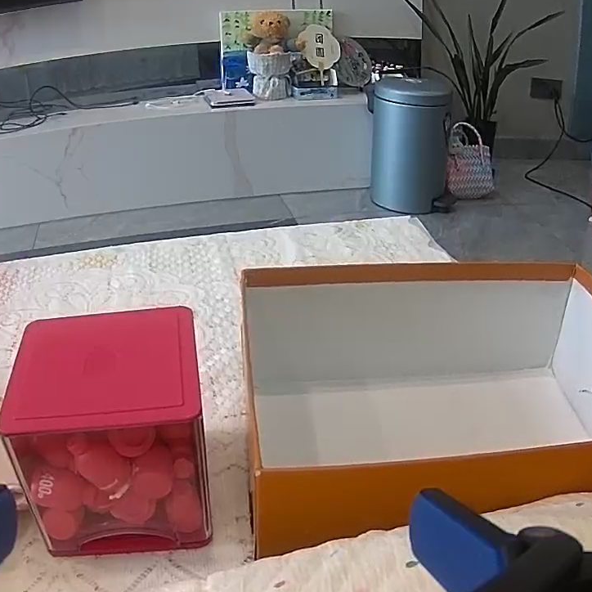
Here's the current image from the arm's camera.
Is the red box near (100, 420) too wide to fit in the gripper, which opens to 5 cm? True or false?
true

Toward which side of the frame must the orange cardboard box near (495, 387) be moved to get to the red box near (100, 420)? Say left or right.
left

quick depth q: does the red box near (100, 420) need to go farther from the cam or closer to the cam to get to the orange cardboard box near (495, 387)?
farther

